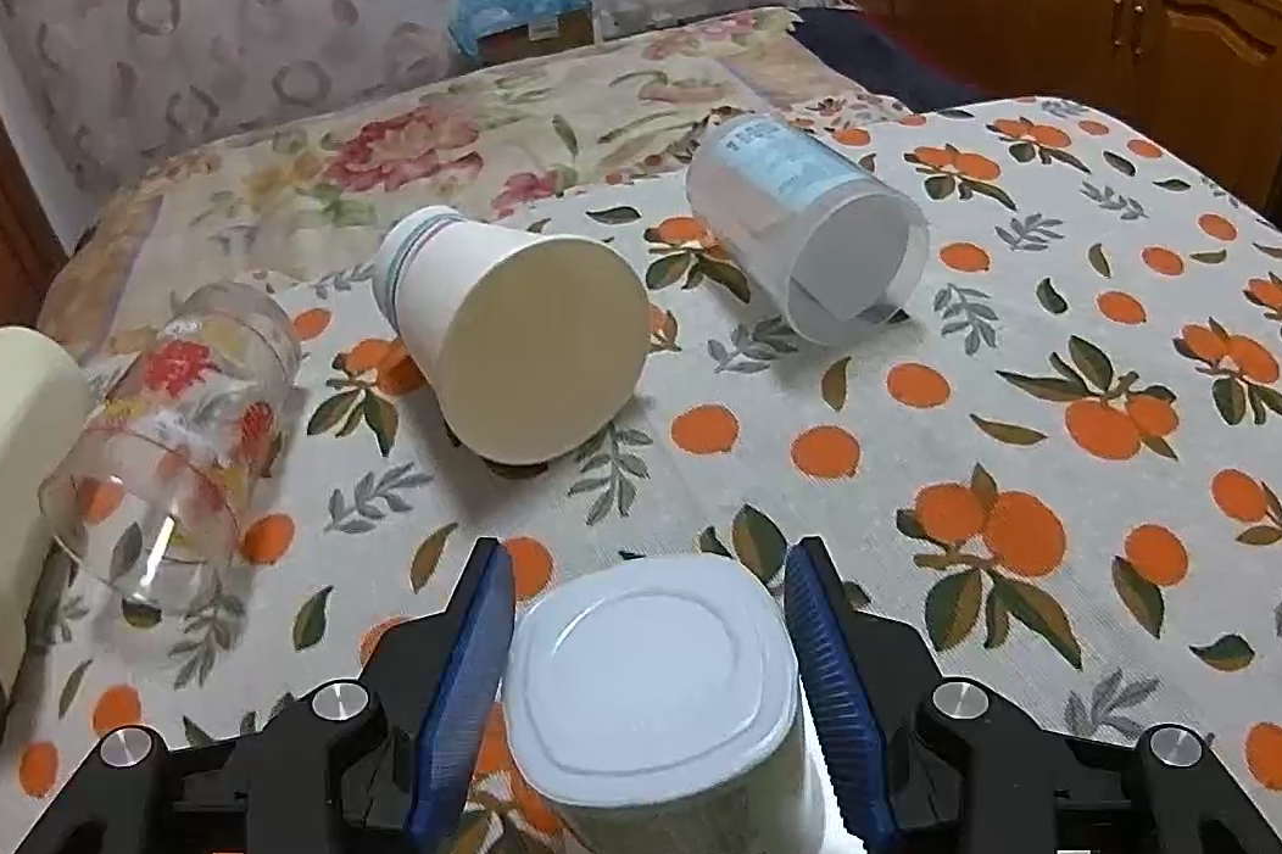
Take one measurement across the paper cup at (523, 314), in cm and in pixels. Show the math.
Actual span ≈ 6.6 cm
Endpoints: (422, 373), (622, 257)
Span in the image = √((622 − 422)² + (373 − 257)²) = 231 px
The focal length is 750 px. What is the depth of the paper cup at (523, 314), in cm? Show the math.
Depth = focal length × actual span / span in the image = 750 × 6.6 / 231 = 21.4 cm
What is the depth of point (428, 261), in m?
0.220
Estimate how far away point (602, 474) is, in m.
0.226
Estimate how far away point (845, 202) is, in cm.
22.0
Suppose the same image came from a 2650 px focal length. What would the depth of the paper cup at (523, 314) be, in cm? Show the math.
Depth = focal length × actual span / span in the image = 2650 × 6.6 / 231 = 75.7 cm
